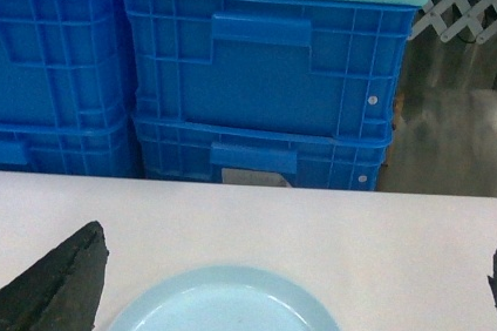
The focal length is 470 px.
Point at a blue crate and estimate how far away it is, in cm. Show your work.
Position in the image: (294, 66)
Opposite edges: (134, 44), (397, 76)
Size in pixels = √((397 − 134)² + (76 − 44)²) = 265 px
Actual size ≈ 29.4 cm
Distance = focal length × actual size ÷ size in pixels = 470 × 29.4 ÷ 265 = 52.1 cm
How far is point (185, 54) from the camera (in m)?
0.52
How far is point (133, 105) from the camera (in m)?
0.58
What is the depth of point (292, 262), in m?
0.45
